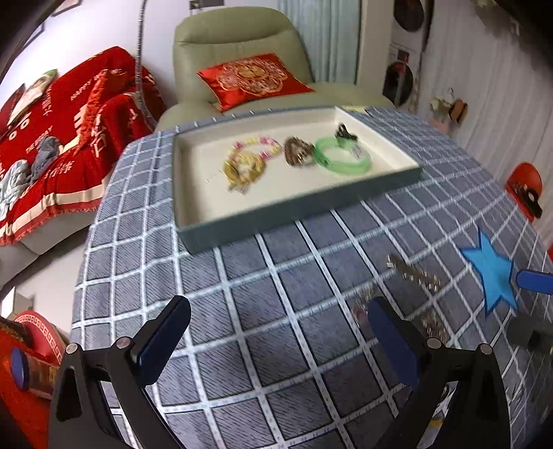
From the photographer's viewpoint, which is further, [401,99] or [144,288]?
[401,99]

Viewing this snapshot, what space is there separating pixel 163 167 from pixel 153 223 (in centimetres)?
11.7

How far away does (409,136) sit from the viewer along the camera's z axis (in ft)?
1.149

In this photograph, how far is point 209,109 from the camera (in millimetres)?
661

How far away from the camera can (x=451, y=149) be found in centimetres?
34.3

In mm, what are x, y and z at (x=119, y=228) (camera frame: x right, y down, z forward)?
(-184, -9, 196)

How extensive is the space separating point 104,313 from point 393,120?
24.38 inches

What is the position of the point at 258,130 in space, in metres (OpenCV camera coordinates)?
(-0.033, -0.174, 0.320)

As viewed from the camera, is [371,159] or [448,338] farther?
[371,159]

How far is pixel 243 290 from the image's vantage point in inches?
6.23

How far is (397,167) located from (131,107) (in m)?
0.850

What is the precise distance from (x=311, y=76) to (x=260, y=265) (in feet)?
4.552

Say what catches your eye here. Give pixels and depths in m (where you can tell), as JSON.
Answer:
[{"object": "black clip", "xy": [344, 133], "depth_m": 0.287}, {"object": "green bangle", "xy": [342, 157]}, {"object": "pale green armchair", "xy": [235, 45]}, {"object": "red embroidered cushion", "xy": [254, 79], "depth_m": 0.718}, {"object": "brown bracelet", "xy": [297, 152]}, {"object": "shallow tray", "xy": [221, 225], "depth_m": 0.163}]

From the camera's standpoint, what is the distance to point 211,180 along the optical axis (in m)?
0.237

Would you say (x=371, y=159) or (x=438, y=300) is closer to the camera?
(x=438, y=300)

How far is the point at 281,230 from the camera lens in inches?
7.66

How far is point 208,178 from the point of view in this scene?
0.241 meters

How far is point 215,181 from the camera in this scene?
0.773 feet
